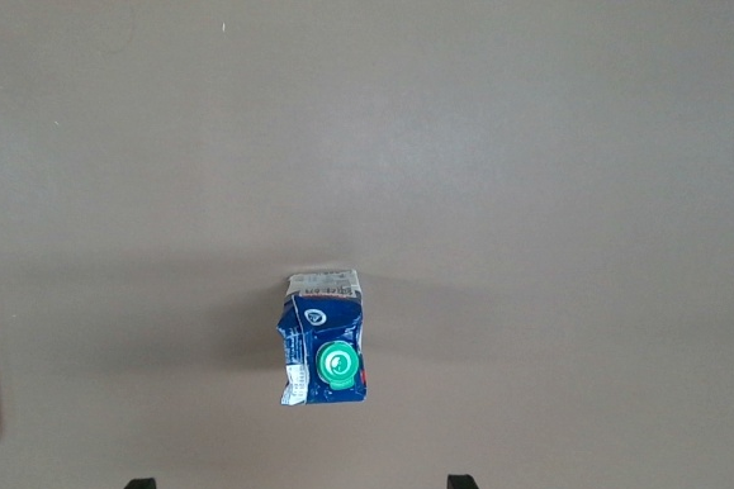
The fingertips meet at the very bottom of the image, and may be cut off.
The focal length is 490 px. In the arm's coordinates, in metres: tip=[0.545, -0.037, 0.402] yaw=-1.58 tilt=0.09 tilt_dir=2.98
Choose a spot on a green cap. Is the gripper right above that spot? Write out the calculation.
Green cap: pixel (339, 364)
Spot straight below the gripper: (321, 329)
Gap right in the picture ≈ 0.013 m
Gap up in the picture ≈ -0.025 m
Picture right, in the arm's axes = (cos(yaw), sin(yaw)) = (cos(-1.58), sin(-1.58)) = (-0.009, -1.000)
Picture up, in the arm's axes = (-sin(yaw), cos(yaw)) = (1.000, -0.009)
Move = gap right × picture right + gap up × picture up = 0.013 × (-0.009, -1.000) + (-0.025) × (1.000, -0.009) = (-0.025, -0.013) m
Target = tip + move = (0.545, -0.037) + (-0.025, -0.013) = (0.520, -0.050) m
Distance to move = √((-0.025)² + (-0.013)²) = 0.028 m
Lined up (within 0.02 m)? 0.028 ≥ 0.02, so no
